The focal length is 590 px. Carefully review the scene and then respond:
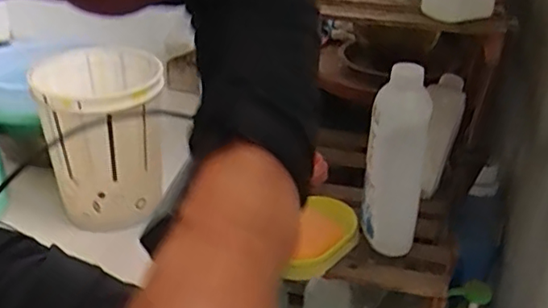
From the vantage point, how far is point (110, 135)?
103.4 centimetres

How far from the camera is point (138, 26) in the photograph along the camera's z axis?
1.274 metres

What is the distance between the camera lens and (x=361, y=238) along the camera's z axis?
62.7cm

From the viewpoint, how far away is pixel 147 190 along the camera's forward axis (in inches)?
45.23

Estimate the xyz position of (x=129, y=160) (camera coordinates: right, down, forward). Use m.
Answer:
(-0.270, 0.013, 1.094)

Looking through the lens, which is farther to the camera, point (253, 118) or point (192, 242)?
point (253, 118)

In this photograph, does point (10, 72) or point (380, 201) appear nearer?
point (380, 201)

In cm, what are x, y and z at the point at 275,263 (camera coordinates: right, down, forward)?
(0.1, 5.1, 27.4)

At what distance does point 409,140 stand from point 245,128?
26.7 cm

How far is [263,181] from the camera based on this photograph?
10.90 inches

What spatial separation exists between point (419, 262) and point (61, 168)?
28.89 inches

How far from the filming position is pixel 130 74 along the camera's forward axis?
1.178 metres

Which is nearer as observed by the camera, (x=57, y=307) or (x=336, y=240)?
(x=57, y=307)

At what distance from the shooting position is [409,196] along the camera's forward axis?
540 millimetres

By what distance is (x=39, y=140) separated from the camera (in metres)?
1.250

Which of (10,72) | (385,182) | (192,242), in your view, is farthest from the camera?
(10,72)

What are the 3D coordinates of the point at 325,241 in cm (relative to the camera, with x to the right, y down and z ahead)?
(5.2, 8.8, 58.8)

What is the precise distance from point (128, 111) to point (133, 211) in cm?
22.5

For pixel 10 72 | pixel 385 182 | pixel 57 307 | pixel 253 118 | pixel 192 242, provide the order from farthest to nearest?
pixel 10 72, pixel 385 182, pixel 57 307, pixel 253 118, pixel 192 242

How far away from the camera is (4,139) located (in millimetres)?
1241

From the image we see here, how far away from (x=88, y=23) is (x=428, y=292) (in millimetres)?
911

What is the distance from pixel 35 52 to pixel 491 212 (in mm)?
889

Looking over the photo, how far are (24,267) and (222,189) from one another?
0.274 meters
